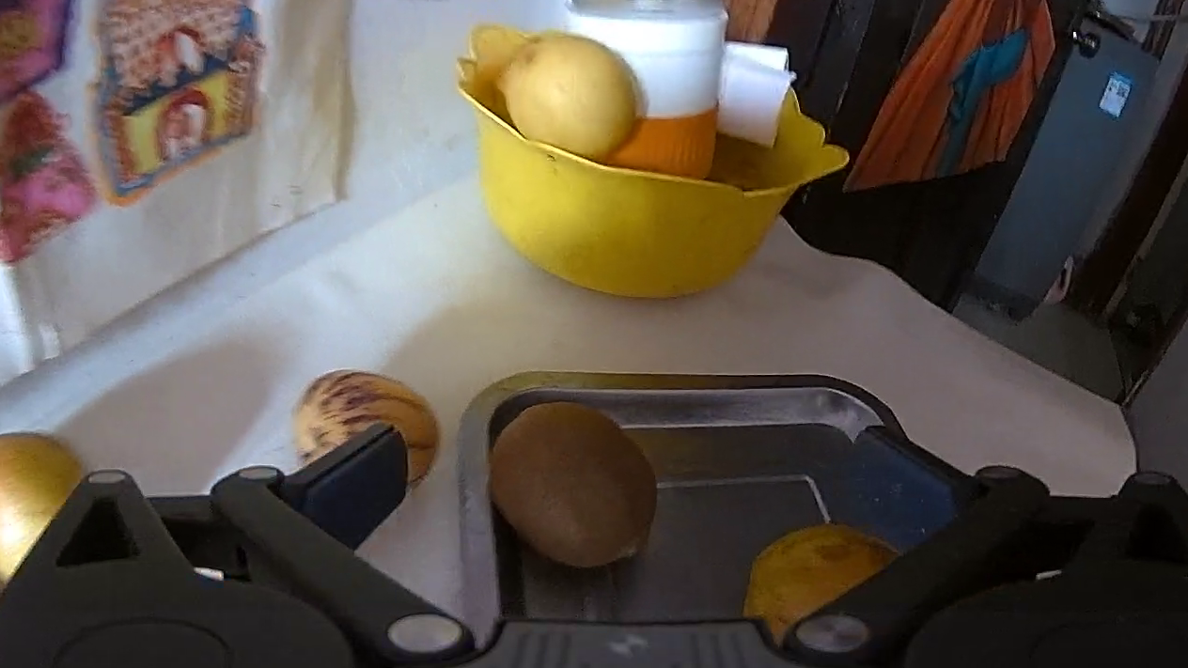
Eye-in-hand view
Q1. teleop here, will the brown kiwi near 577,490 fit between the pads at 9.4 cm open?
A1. Yes.

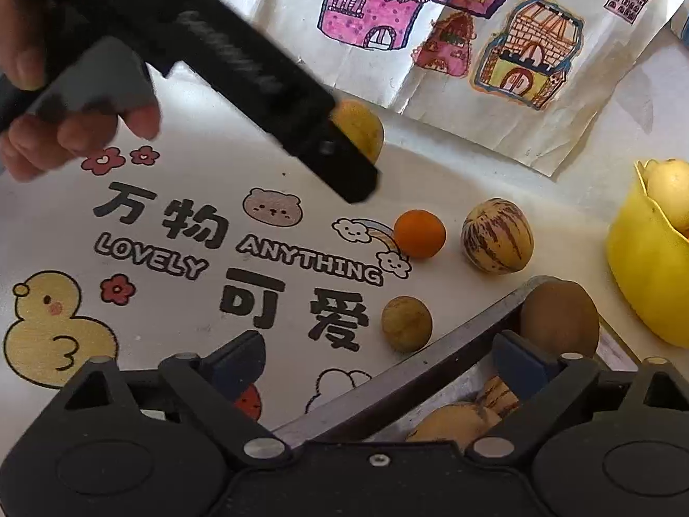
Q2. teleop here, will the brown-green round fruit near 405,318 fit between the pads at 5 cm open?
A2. Yes.

